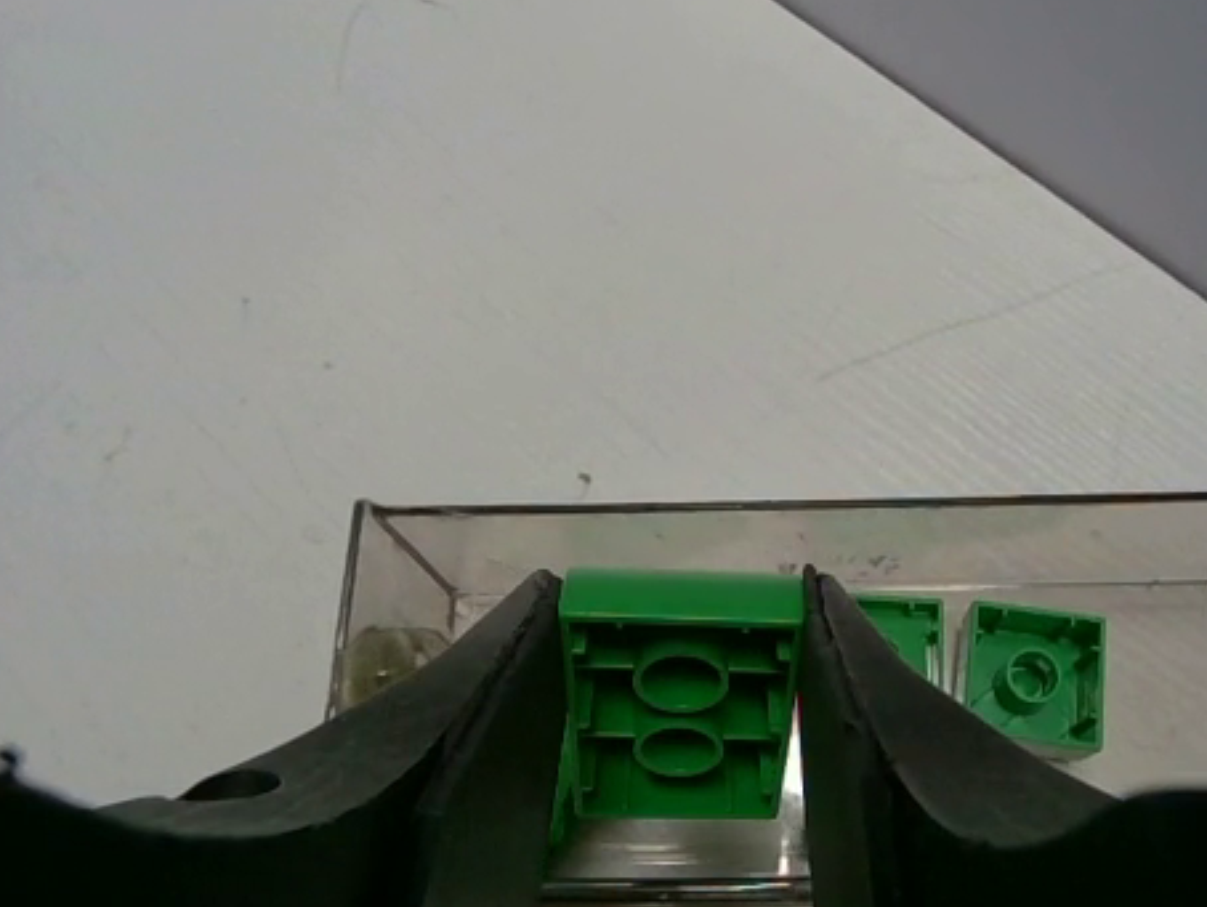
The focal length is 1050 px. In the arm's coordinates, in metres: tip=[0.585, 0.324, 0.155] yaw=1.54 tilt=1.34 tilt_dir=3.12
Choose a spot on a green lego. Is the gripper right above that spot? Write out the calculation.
Green lego: at (1032, 660)
Spot straight below the gripper: (685, 599)
Offset right in the image ≈ 0.076 m
Offset up in the image ≈ 0.020 m (measured in the arm's xy plane; from this camera angle, the point appears below the landing spot)
Image right, in the arm's axes = (cos(yaw), sin(yaw)) = (cos(1.54), sin(1.54)) = (0.031, 1.000)
Image up, in the arm's axes = (-sin(yaw), cos(yaw)) = (-1.000, 0.031)
Move = offset right × image right + offset up × image up = 0.076 × (0.031, 1.000) + 0.020 × (-1.000, 0.031) = (-0.018, 0.077) m
New position = tip + move = (0.585, 0.324) + (-0.018, 0.077) = (0.567, 0.401) m
Length of the move = √((-0.018)² + 0.077²) = 0.079 m
Lined up (within 0.02 m)? 0.079 ≥ 0.02, so no
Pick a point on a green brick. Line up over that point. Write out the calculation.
Green brick: at (907, 621)
Spot straight below the gripper: (685, 599)
Offset right in the image ≈ 0.048 m
Offset up in the image ≈ 0.031 m (measured in the arm's xy plane; from this camera angle, the point appears below the landing spot)
Image right, in the arm's axes = (cos(yaw), sin(yaw)) = (cos(1.54), sin(1.54)) = (0.031, 1.000)
Image up, in the arm's axes = (-sin(yaw), cos(yaw)) = (-1.000, 0.031)
Move = offset right × image right + offset up × image up = 0.048 × (0.031, 1.000) + 0.031 × (-1.000, 0.031) = (-0.030, 0.049) m
New position = tip + move = (0.585, 0.324) + (-0.030, 0.049) = (0.555, 0.373) m
Length of the move = √((-0.030)² + 0.049²) = 0.057 m
Lined up to begin with (within 0.02 m)? 0.057 ≥ 0.02, so no
